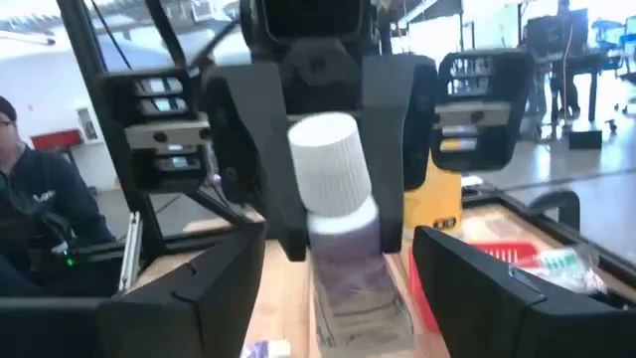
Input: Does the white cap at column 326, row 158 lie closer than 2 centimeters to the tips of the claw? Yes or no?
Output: no
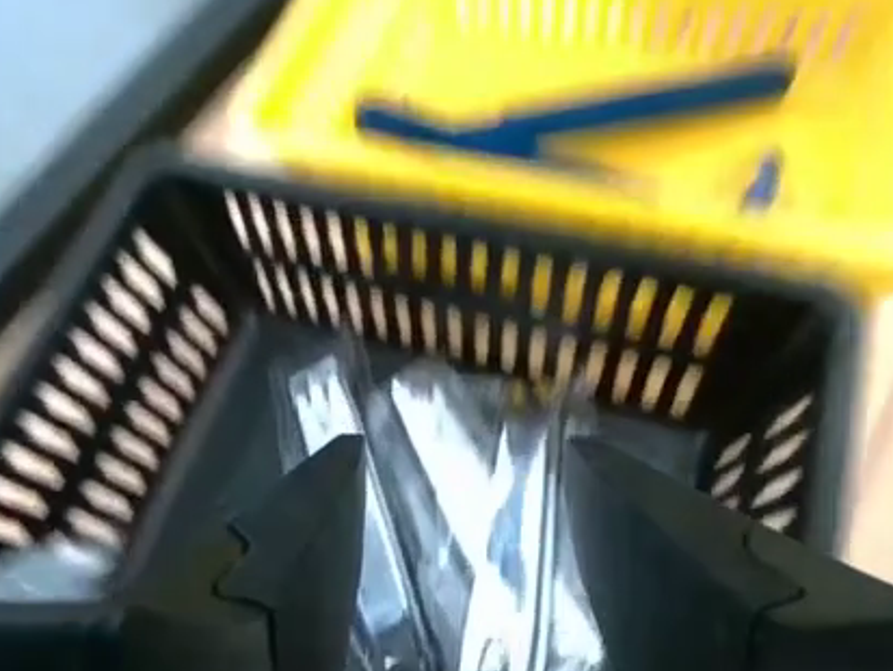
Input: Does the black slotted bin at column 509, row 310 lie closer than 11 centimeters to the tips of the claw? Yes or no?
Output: yes
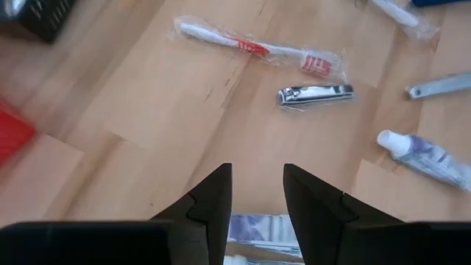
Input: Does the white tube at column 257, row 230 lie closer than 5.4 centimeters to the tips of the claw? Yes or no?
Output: no
